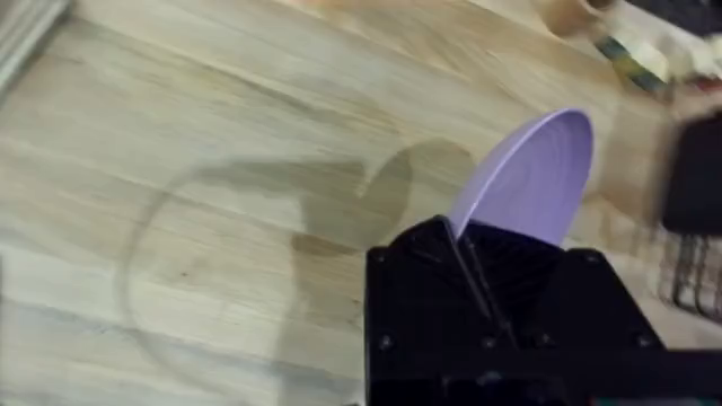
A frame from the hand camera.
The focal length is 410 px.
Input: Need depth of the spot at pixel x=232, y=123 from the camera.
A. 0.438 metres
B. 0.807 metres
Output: A
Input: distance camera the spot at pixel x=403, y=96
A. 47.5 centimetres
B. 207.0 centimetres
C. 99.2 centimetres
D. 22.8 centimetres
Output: A
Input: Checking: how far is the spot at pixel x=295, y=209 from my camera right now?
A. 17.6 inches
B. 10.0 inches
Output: A
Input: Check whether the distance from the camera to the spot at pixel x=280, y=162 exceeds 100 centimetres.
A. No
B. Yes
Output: A
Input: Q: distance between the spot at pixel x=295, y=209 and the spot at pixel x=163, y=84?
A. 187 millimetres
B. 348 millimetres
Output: A
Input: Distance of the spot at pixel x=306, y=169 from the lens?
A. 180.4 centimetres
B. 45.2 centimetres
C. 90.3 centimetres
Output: B
